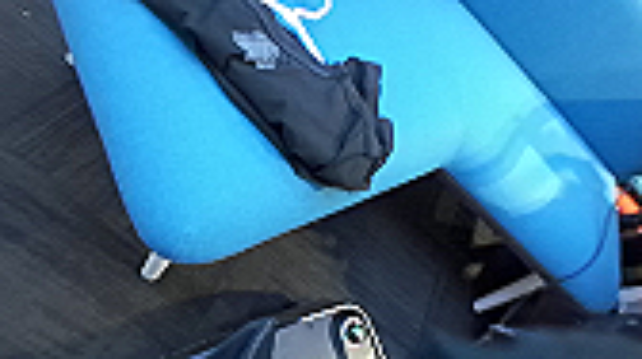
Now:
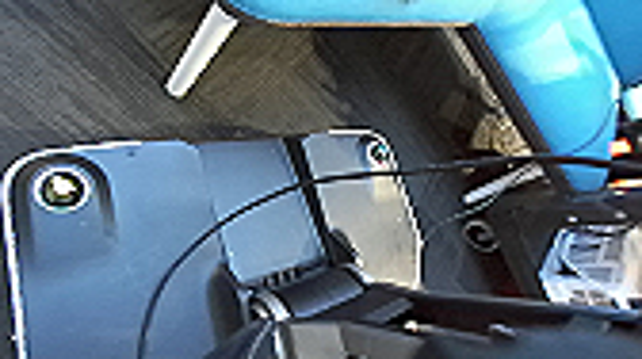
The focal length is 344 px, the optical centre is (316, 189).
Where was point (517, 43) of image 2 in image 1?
[491, 180]
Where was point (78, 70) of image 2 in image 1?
[52, 279]
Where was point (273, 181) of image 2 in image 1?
out of view
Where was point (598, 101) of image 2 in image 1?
[591, 212]
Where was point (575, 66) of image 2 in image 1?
[555, 188]
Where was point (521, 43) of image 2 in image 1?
[494, 181]
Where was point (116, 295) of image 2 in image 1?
out of view
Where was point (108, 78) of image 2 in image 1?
[83, 279]
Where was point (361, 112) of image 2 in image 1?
[347, 241]
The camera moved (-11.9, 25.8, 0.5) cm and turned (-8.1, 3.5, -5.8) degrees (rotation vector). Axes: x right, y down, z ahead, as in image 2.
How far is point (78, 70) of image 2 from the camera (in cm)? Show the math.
Same point in image 1: (52, 279)
Lens distortion: small
With the camera's turn undone = (52, 279) rotated by (8.1, -3.5, 5.8) degrees = (18, 203)
Parallax in y = 203 − 70 = 133 px
Pixels from centre = 203 − 189 = 14 px
Depth = (focal length × move down − pixels from centre × move ahead) / parallax = (344 × 25.8 − 14 × 0.5) / 133 = (8875.2 − 7) / 133 = 8868.2 / 133 = 66.7 cm
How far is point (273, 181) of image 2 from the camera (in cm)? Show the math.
Same point in image 1: out of view, so can't triangulate
Estimated depth ≈ 62.2 cm
